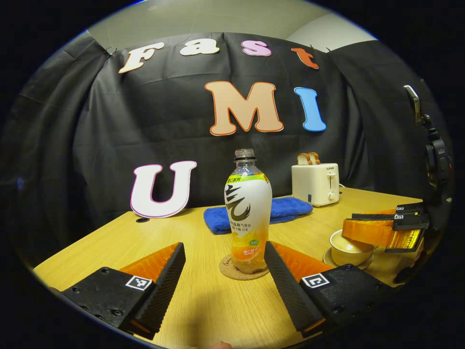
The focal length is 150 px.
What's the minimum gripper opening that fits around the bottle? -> Around 5.3 cm, I'd say.
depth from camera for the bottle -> I'd say 17.0 cm.
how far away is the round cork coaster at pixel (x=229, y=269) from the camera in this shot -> About 20.8 cm.
